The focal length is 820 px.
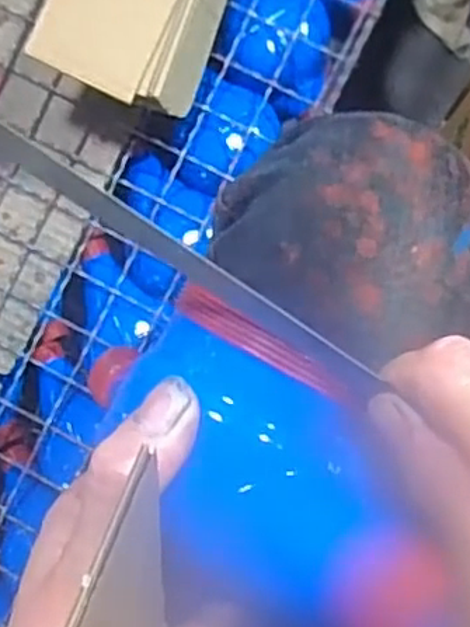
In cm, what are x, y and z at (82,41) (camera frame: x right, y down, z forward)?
(-9.2, -16.3, 51.8)

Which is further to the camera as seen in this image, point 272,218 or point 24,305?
point 24,305

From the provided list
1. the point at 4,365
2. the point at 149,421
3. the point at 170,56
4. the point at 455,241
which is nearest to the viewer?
the point at 149,421

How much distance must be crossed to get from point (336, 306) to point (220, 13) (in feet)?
1.14

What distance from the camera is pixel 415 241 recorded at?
11.46 inches

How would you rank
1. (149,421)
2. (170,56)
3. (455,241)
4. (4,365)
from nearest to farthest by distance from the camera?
(149,421) → (455,241) → (170,56) → (4,365)

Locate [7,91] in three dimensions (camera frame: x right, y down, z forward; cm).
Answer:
(-16.0, -15.4, 60.1)

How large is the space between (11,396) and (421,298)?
38.0 centimetres

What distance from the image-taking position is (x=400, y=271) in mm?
289

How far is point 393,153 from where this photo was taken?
0.31m

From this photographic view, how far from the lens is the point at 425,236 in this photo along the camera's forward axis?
0.960 feet

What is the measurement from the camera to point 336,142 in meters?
0.32

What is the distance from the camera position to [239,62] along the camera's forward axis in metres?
0.58

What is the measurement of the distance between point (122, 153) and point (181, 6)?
0.373 ft

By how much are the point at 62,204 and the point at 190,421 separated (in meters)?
0.39

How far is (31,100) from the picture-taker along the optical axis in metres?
0.60

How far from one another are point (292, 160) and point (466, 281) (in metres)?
0.08

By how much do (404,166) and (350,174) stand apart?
0.067ft

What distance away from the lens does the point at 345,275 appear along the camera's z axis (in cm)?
29.1

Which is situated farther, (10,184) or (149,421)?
(10,184)

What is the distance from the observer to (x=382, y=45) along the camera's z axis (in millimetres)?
764

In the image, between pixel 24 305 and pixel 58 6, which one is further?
pixel 24 305

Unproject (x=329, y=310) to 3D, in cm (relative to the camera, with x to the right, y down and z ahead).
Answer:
(3.4, -0.1, 29.4)
